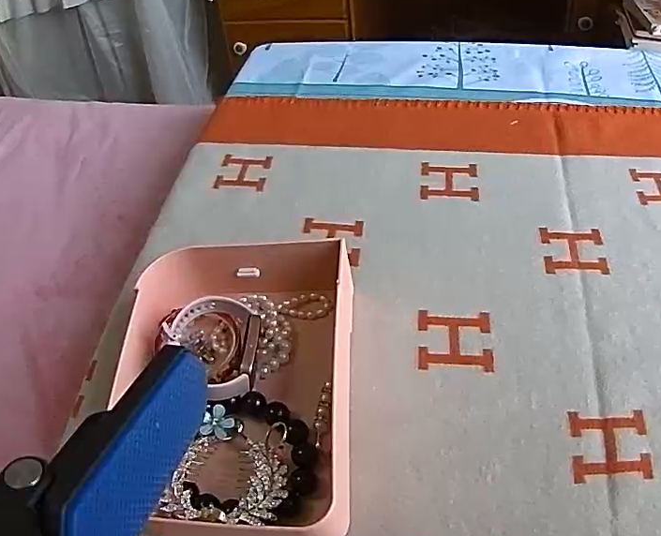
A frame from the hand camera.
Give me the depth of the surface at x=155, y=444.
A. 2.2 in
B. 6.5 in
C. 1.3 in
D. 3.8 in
D
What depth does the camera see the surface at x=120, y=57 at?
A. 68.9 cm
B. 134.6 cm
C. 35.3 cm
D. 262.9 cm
B
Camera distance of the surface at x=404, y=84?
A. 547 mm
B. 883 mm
A
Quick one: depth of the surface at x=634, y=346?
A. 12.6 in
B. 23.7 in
A
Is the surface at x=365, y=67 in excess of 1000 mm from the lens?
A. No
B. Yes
A
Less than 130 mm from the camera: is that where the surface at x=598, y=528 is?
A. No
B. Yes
A
